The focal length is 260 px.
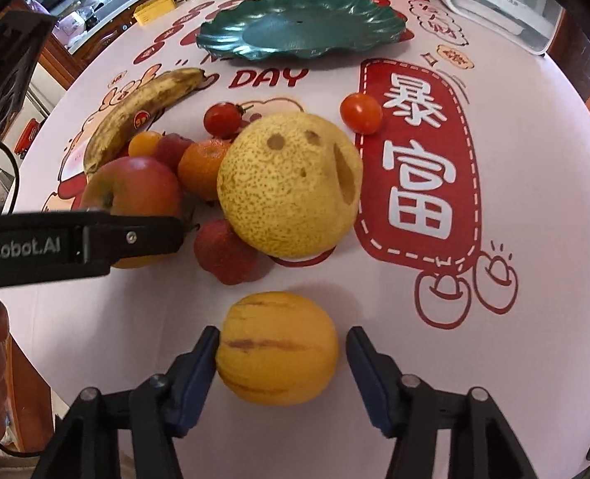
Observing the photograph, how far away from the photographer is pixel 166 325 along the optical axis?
0.448 feet

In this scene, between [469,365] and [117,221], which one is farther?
[469,365]

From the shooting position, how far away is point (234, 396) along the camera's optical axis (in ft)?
0.393

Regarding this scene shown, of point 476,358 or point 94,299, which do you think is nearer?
point 476,358

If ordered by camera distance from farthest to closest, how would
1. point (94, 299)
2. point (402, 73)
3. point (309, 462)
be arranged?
1. point (402, 73)
2. point (94, 299)
3. point (309, 462)

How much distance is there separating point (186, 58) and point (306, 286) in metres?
0.309

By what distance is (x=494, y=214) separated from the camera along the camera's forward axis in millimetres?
136

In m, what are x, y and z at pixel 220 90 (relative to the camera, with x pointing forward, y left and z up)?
(0.198, 0.066, 0.140)

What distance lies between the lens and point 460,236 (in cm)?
13.4

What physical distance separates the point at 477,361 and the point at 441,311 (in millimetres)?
43

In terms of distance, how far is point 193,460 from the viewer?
0.107m

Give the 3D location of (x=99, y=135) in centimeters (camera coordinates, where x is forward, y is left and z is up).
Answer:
(16.4, 17.3, 10.0)

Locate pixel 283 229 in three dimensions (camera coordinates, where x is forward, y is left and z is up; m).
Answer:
(0.089, 0.004, 0.003)

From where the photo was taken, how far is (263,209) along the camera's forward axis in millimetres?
86

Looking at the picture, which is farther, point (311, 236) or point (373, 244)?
point (373, 244)

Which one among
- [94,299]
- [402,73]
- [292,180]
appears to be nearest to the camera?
[292,180]

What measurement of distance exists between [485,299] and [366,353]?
0.096 metres

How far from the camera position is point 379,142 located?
160mm

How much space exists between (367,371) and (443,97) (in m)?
0.227

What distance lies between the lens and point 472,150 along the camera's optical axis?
153 mm

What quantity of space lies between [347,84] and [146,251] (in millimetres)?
196

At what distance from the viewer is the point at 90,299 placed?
0.489 feet

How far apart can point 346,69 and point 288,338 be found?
22.5cm
